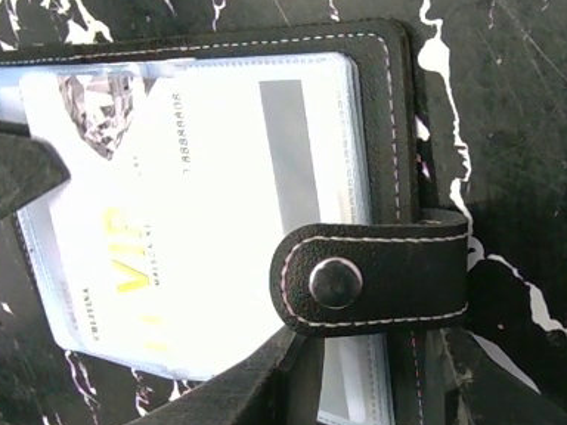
From the look of it, the surface at 92,323 is 8.6 inches from the camera.
The camera sees the surface at 143,335 at a depth of 8.0 inches.
The surface at 161,375 sits 8.2 inches from the camera.
The nearer to the camera, of the surface at 143,77 and the surface at 325,304, is the surface at 325,304.
Measured in 3D, the distance from the surface at 25,151 to the surface at 143,77 is 1.7 inches.
From the look of it, the surface at 39,80 is 7.6 inches from the camera.
The distance from the camera to the surface at 25,151 comes out to 7.3 inches.
